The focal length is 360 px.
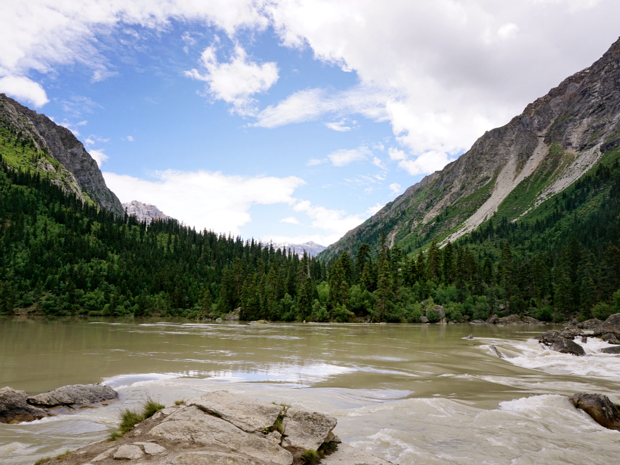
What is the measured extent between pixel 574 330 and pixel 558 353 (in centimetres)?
2102

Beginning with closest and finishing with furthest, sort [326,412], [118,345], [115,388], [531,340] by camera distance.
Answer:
[326,412] → [115,388] → [118,345] → [531,340]

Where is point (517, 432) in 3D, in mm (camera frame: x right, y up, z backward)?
(6470, -6271, -11488)

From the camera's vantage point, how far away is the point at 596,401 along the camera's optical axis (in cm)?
1363

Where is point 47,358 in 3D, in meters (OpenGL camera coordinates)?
(-18.36, -8.79, -24.90)

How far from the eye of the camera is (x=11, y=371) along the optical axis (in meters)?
19.5

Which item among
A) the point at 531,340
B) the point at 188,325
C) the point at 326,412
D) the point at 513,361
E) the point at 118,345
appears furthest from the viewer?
the point at 188,325

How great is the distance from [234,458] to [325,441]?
2.61m

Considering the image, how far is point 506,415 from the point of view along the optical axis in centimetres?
1322

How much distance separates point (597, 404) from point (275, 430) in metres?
12.6

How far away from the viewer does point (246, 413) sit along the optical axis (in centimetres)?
870

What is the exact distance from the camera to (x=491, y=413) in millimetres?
13374

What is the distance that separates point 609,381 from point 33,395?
29.5 m

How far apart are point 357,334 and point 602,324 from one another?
104ft

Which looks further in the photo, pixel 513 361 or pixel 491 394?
pixel 513 361

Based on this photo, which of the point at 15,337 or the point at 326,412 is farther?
the point at 15,337

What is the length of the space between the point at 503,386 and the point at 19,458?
19701 millimetres

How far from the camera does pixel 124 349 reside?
3071 centimetres

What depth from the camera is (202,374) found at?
65.0 ft

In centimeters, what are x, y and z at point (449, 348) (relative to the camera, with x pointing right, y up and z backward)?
(1334, -1115, -3510)

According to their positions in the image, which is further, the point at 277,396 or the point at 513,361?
the point at 513,361

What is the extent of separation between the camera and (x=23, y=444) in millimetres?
9333

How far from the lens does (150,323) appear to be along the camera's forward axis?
7662 cm
